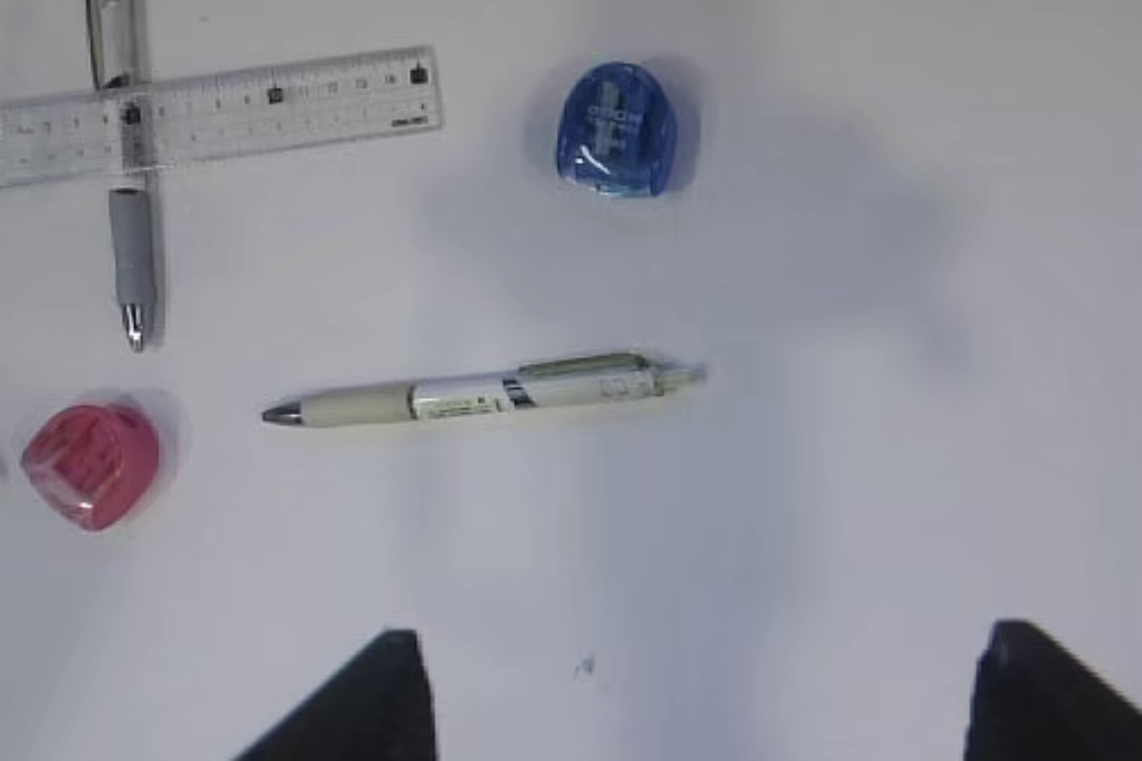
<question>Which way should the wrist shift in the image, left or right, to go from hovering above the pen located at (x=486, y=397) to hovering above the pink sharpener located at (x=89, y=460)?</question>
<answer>left</answer>
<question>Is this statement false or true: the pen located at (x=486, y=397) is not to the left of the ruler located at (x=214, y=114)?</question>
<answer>true</answer>
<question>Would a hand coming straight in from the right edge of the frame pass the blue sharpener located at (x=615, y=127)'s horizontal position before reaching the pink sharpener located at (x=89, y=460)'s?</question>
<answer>yes</answer>
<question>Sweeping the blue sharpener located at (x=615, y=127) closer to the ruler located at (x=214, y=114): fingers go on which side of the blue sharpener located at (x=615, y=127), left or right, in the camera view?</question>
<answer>right</answer>
